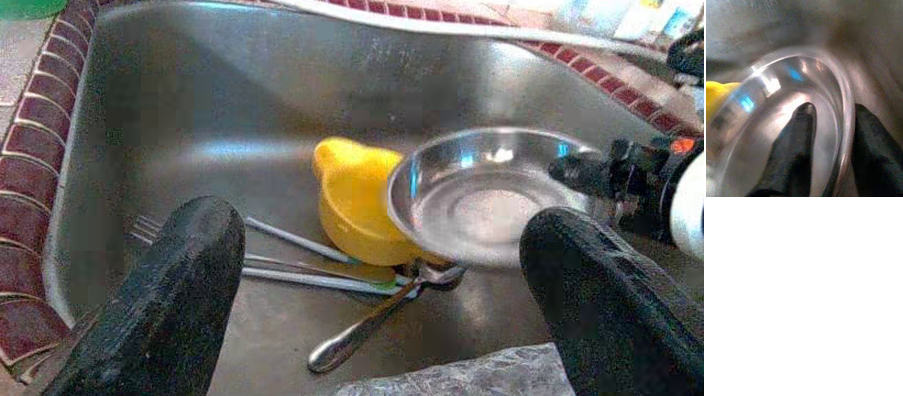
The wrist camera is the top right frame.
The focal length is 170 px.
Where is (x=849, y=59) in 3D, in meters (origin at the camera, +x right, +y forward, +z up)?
(0.057, 0.204, 0.049)

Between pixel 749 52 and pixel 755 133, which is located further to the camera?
pixel 749 52

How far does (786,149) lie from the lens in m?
0.063

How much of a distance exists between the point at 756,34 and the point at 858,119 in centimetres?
20.0

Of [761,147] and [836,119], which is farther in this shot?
[761,147]

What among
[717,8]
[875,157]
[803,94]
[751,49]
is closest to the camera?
[875,157]

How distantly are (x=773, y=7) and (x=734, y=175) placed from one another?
18.4 cm

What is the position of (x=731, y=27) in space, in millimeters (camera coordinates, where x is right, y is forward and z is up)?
(-92, 214, 90)

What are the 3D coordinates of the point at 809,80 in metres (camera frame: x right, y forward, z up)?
(0.004, 0.144, 0.016)

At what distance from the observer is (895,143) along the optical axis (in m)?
0.062

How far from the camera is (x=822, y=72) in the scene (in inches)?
4.89

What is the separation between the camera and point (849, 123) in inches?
2.86

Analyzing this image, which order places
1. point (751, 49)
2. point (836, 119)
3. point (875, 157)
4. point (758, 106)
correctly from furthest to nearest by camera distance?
point (751, 49)
point (758, 106)
point (836, 119)
point (875, 157)

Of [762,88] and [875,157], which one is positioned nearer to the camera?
[875,157]

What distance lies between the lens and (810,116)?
0.080 meters

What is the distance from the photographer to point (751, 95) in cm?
17.6

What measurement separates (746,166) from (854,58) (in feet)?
0.531

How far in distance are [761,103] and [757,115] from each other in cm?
1.3

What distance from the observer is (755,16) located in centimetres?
20.5

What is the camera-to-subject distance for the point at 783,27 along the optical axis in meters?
0.221

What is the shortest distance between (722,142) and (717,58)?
0.138 m

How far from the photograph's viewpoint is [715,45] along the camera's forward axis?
0.760ft

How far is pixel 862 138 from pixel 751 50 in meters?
0.225
